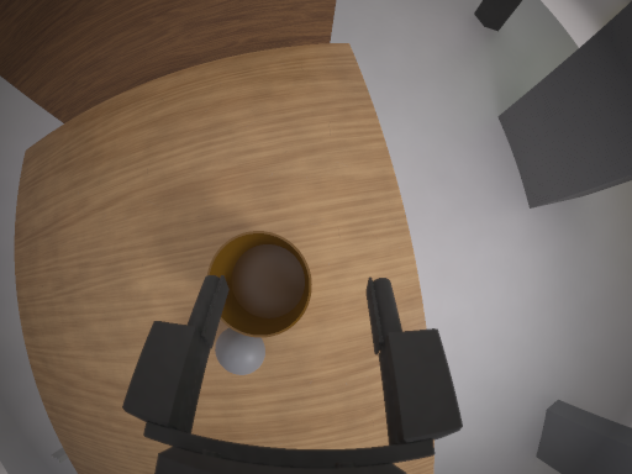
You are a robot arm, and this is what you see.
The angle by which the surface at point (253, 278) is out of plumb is 90 deg.
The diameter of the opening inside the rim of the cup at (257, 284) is 93 mm.
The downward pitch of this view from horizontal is 82 deg.
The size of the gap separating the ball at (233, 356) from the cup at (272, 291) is 8 mm.
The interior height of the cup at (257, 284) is 70 mm.
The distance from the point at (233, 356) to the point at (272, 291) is 87 mm.
